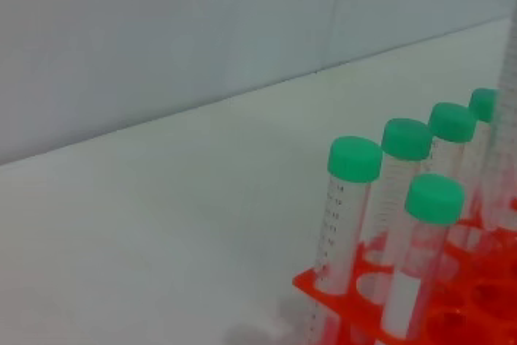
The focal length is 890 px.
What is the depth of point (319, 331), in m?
0.376
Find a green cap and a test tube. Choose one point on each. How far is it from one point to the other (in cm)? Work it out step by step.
Green cap: at (435, 196), depth ≈ 31.9 cm
Test tube: at (354, 164), depth ≈ 33.6 cm
Offset in the image plane ≈ 3.0 cm
Depth offset = 33.6 − 31.9 = 1.7 cm
Distance = √(offset in the image plane² + depth offset²) = √(3.0² + 1.7²) = 3.4 cm
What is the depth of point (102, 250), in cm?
45.8
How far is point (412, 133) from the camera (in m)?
0.363
